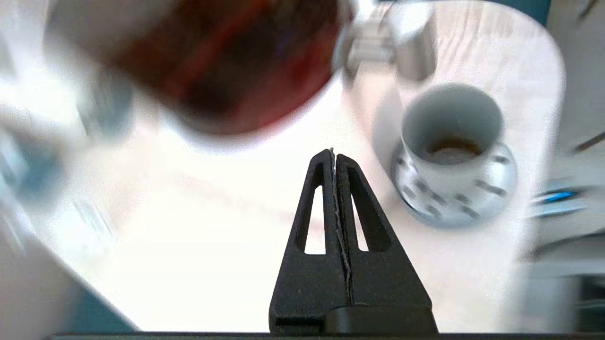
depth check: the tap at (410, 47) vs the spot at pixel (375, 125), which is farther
I think the spot at pixel (375, 125).
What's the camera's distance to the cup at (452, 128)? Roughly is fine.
Somewhere near 30 cm.
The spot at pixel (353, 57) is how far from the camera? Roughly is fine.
It's 20 cm away.
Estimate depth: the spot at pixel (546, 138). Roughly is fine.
The depth is 35 cm.
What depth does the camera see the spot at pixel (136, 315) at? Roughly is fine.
The camera is 51 cm from the spot at pixel (136, 315).
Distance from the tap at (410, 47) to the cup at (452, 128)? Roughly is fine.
Best guess: 16 cm.
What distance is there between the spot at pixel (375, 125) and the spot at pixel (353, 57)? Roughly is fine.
About 9 cm.
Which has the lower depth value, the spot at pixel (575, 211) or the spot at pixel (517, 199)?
The nearer one is the spot at pixel (517, 199).
